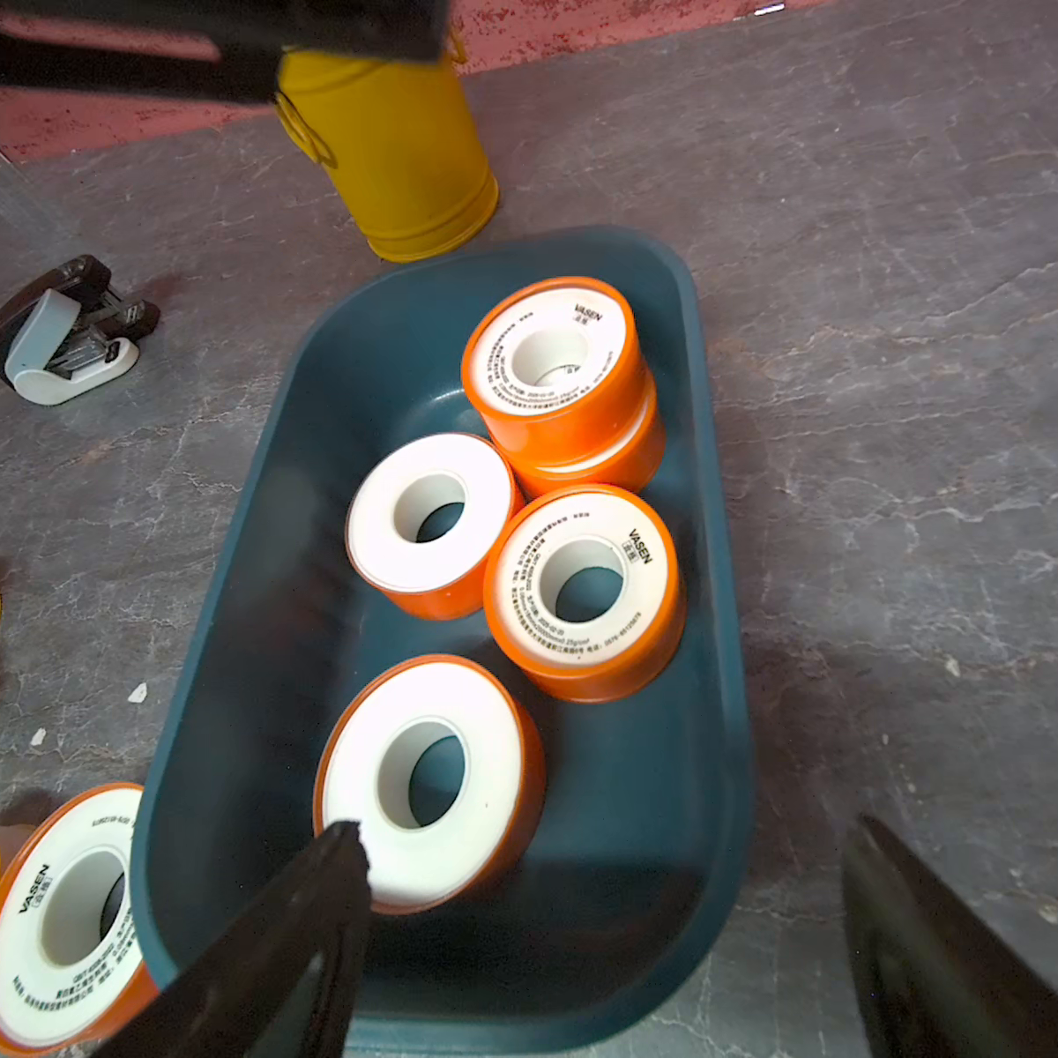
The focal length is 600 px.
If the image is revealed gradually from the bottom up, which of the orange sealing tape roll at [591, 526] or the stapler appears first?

The orange sealing tape roll

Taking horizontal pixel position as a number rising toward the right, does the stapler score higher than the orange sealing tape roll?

No

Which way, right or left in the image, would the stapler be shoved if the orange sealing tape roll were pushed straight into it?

Left

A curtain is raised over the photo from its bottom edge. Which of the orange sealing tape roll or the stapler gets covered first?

The orange sealing tape roll

